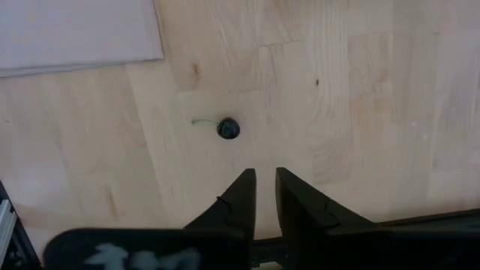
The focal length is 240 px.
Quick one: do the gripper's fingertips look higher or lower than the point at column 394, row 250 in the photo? In the photo, the gripper's fingertips appear higher than the point at column 394, row 250.
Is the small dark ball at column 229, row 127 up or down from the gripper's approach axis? To aim directly at the small dark ball at column 229, row 127, the end effector must shift, in its own frame, down.
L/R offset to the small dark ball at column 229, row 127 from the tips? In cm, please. The left-right offset of the small dark ball at column 229, row 127 with respect to the end effector is 2.4 centimeters to the left.
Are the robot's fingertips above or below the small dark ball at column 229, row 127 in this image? The robot's fingertips appear below the small dark ball at column 229, row 127 in the image.
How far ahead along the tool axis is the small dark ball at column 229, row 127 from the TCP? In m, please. For the fingertips to be even with the small dark ball at column 229, row 127, the arm must advance 0.147 meters.
